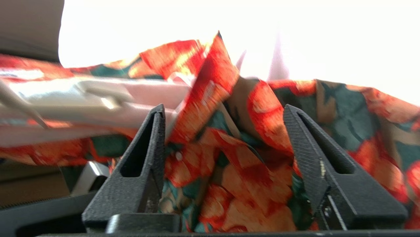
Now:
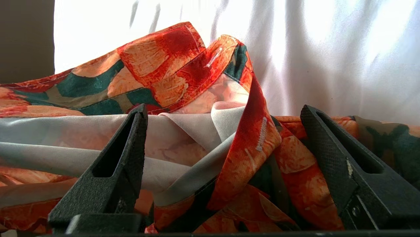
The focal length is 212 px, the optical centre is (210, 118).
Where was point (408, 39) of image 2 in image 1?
[346, 28]
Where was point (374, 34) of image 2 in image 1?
[329, 22]
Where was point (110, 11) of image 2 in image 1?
out of view
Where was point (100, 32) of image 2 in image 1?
out of view
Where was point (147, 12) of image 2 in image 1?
out of view
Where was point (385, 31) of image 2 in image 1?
[334, 21]
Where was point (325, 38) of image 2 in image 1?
[299, 21]
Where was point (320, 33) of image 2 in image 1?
[296, 18]
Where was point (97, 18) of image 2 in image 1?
out of view
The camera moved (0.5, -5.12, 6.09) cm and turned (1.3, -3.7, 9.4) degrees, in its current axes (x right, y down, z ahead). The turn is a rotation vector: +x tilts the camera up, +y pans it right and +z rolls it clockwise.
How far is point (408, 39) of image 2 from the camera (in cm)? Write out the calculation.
Same point in image 1: (346, 28)
Lens distortion: small
Corrected for the turn = (346, 28) rotated by (-1.3, 3.7, -9.4) degrees = (347, 7)
Disparity in x = 347 - 408 = -61 px
Pixels from centre = 347 - 210 = 137 px
Depth = (focal length * move right - pixels from centre * move ahead) / disparity = (212 * 0.5 - 137 * 6.09) / (-61) = (106 - 834.33) / (-61) = -728.33 / (-61) = 11.9 cm
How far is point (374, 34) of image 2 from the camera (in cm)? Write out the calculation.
Same point in image 1: (329, 22)
Lens distortion: small
Corrected for the turn = (329, 22) rotated by (-1.3, 3.7, -9.4) degrees = (329, 5)
Disparity in x = 329 - 374 = -45 px
Pixels from centre = 329 - 210 = 119 px
Depth = (focal length * move right - pixels from centre * move ahead) / disparity = (212 * 0.5 - 119 * 6.09) / (-45) = (106 - 724.71) / (-45) = -618.71 / (-45) = 13.7 cm
